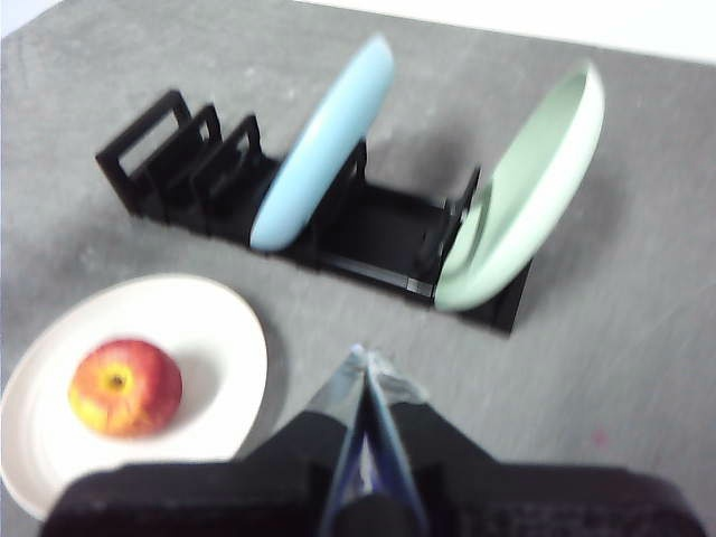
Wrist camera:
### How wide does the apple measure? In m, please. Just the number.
0.069

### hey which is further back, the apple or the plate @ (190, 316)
plate

